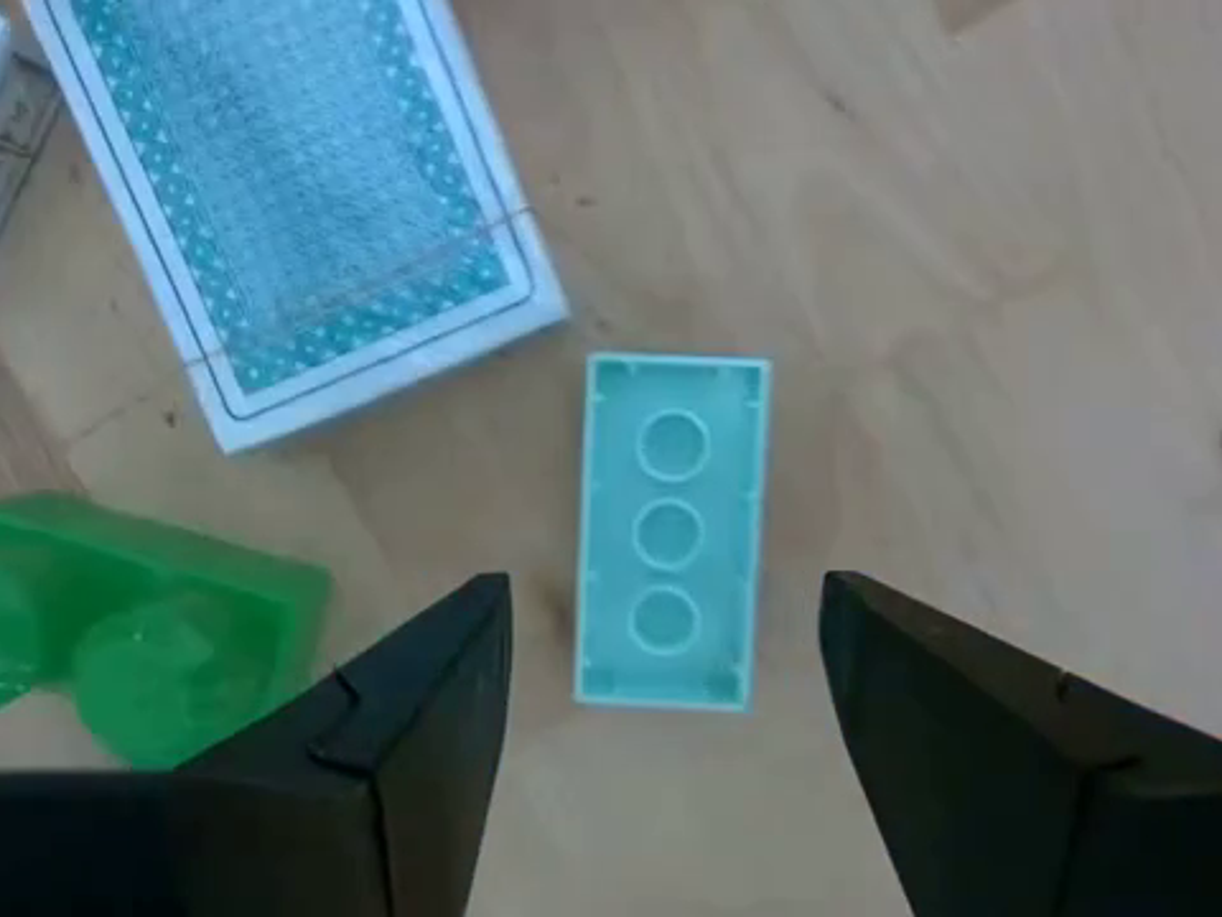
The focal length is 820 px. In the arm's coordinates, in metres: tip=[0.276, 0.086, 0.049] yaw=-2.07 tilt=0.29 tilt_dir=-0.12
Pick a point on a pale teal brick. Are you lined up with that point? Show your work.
Pale teal brick: at (673, 526)
Spot straight below the gripper: (666, 557)
Error right in the picture: about 0.001 m
Error up in the picture: about 0.005 m
Picture right, in the arm's axes = (cos(yaw), sin(yaw)) = (cos(-2.07), sin(-2.07)) = (-0.479, -0.878)
Picture up, in the arm's axes = (-sin(yaw), cos(yaw)) = (0.878, -0.479)
Move = error right * picture right + error up * picture up = 0.001 * (-0.479, -0.878) + 0.005 * (0.878, -0.479) = (0.004, -0.003) m
Goal = tip + move = (0.276, 0.086) + (0.004, -0.003) = (0.280, 0.083) m
Length of the move = sqrt(0.004^2 + (-0.003)^2) = 0.005 m
Lined up (within 0.02 m)? 0.005 < 0.02, so yes
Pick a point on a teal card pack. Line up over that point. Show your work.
Teal card pack: at (286, 189)
Spot straight below the gripper: (666, 557)
Error right in the picture: about -0.064 m
Error up in the picture: about 0.061 m
Picture right, in the arm's axes = (cos(yaw), sin(yaw)) = (cos(-2.07), sin(-2.07)) = (-0.479, -0.878)
Picture up, in the arm's axes = (-sin(yaw), cos(yaw)) = (0.878, -0.479)
Move = error right * picture right + error up * picture up = -0.064 * (-0.479, -0.878) + 0.061 * (0.878, -0.479) = (0.084, 0.027) m
Goal = tip + move = (0.276, 0.086) + (0.084, 0.027) = (0.360, 0.113) m
Length of the move = sqrt(0.084^2 + 0.027^2) = 0.088 m
Lined up to begin with (within 0.02 m)? 0.088 >= 0.02, so no
